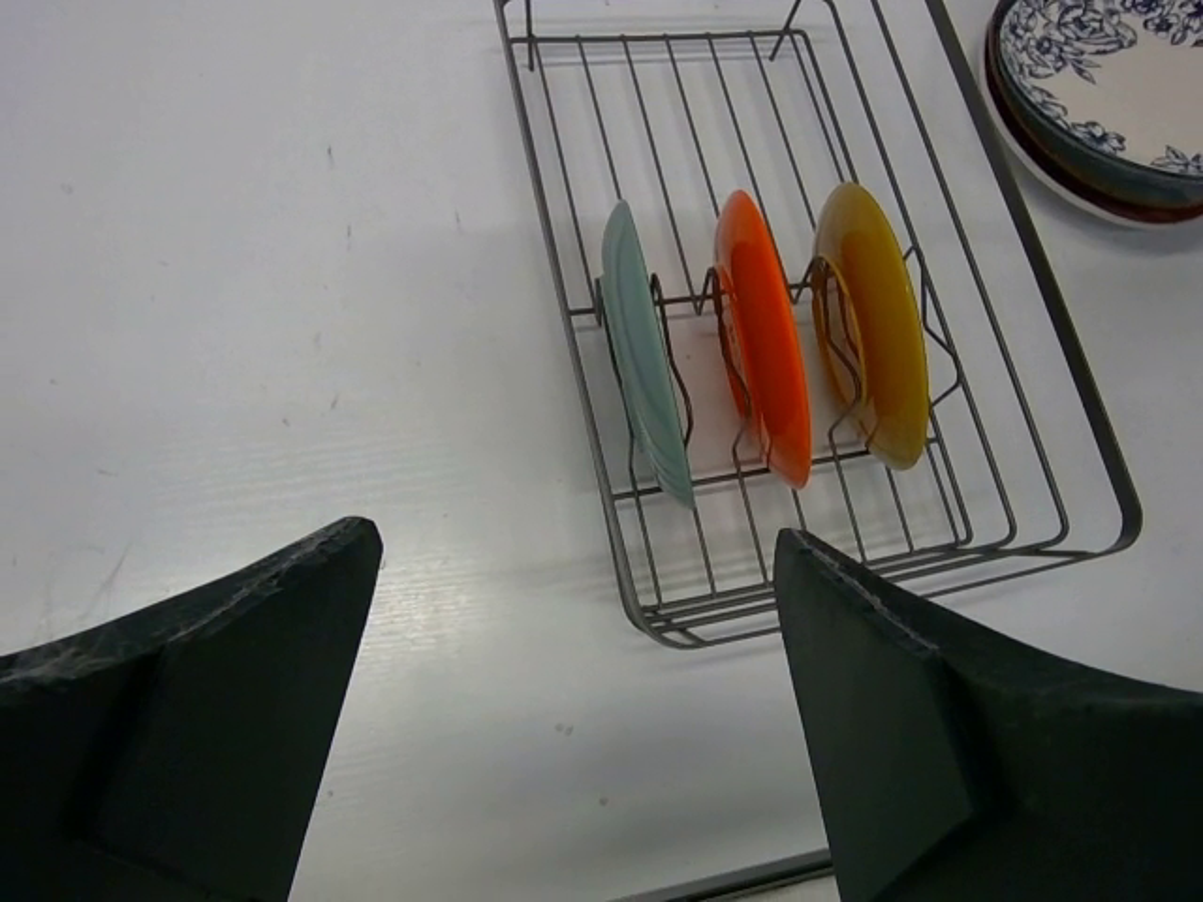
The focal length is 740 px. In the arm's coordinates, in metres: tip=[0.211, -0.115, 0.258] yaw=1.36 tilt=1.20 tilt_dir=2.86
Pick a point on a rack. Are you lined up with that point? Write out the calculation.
Rack: at (641, 111)
Going straight down, the gripper lands at: (496, 631)
Gap right in the picture ≈ 0.076 m
Gap up in the picture ≈ 0.334 m
Picture right, in the arm's axes = (cos(yaw), sin(yaw)) = (cos(1.36), sin(1.36)) = (0.209, 0.978)
Picture up, in the arm's axes = (-sin(yaw), cos(yaw)) = (-0.978, 0.209)
Move = gap right × picture right + gap up × picture up = 0.076 × (0.209, 0.978) + 0.334 × (-0.978, 0.209) = (-0.311, 0.144) m
New position = tip + move = (0.211, -0.115) + (-0.311, 0.144) = (-0.100, 0.029) m
Length of the move = √((-0.311)² + 0.144²) = 0.343 m
Lined up (within 0.02 m)? 0.343 ≥ 0.02, so no
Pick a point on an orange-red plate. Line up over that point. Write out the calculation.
Orange-red plate: at (765, 374)
Going straight down, the gripper lands at: (496, 631)
Gap right in the picture ≈ 0.101 m
Gap up in the picture ≈ 0.101 m
Picture right, in the arm's axes = (cos(yaw), sin(yaw)) = (cos(1.36), sin(1.36)) = (0.209, 0.978)
Picture up, in the arm's axes = (-sin(yaw), cos(yaw)) = (-0.978, 0.209)
Move = gap right × picture right + gap up × picture up = 0.101 × (0.209, 0.978) + 0.101 × (-0.978, 0.209) = (-0.078, 0.120) m
New position = tip + move = (0.211, -0.115) + (-0.078, 0.120) = (0.133, 0.005) m
Length of the move = √((-0.078)² + 0.120²) = 0.143 m
Already lined up (within 0.02 m)? 0.143 ≥ 0.02, so no
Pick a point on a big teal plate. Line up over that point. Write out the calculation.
Big teal plate: at (632, 320)
Going straight down, the gripper lands at: (496, 631)
Gap right in the picture ≈ 0.040 m
Gap up in the picture ≈ 0.114 m
Picture right, in the arm's axes = (cos(yaw), sin(yaw)) = (cos(1.36), sin(1.36)) = (0.209, 0.978)
Picture up, in the arm's axes = (-sin(yaw), cos(yaw)) = (-0.978, 0.209)
Move = gap right × picture right + gap up × picture up = 0.040 × (0.209, 0.978) + 0.114 × (-0.978, 0.209) = (-0.103, 0.063) m
New position = tip + move = (0.211, -0.115) + (-0.103, 0.063) = (0.108, -0.052) m
Length of the move = √((-0.103)² + 0.063²) = 0.121 m
Already lined up (within 0.02 m)? 0.121 ≥ 0.02, so no
